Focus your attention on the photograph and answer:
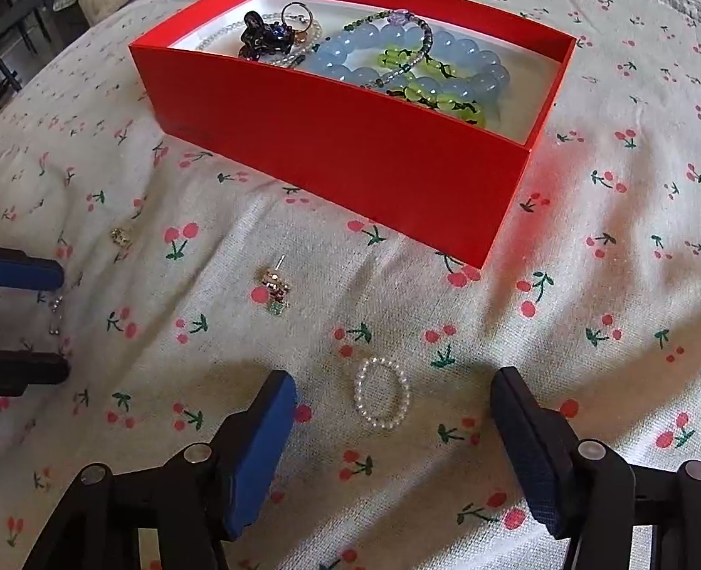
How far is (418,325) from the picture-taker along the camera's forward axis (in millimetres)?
121

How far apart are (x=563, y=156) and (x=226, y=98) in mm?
146

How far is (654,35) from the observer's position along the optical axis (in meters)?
0.189

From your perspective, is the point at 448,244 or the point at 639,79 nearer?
the point at 448,244

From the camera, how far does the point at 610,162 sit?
5.68 inches

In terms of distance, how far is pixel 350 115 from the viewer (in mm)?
104

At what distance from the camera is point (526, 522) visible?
87 mm

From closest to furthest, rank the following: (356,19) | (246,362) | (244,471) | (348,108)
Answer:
(244,471), (348,108), (246,362), (356,19)

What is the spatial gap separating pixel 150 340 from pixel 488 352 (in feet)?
0.383

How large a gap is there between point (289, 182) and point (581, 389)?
131 millimetres

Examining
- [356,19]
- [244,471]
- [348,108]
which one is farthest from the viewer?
[356,19]

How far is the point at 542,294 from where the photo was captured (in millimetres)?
119

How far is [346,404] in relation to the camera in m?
0.114

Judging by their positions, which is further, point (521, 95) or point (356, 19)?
point (356, 19)

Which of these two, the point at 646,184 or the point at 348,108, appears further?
the point at 646,184

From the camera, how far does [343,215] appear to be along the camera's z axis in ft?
0.467

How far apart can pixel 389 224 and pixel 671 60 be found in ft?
0.941

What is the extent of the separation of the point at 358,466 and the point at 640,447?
3.37 inches

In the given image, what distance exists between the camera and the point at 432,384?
0.368ft

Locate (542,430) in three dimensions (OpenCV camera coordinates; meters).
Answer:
(0.044, 0.035, 0.078)

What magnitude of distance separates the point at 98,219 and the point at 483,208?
170 millimetres

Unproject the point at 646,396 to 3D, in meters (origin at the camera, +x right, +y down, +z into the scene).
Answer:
(0.090, 0.036, 0.090)

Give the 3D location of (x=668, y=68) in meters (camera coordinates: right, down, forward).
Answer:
(0.203, -0.144, 0.158)
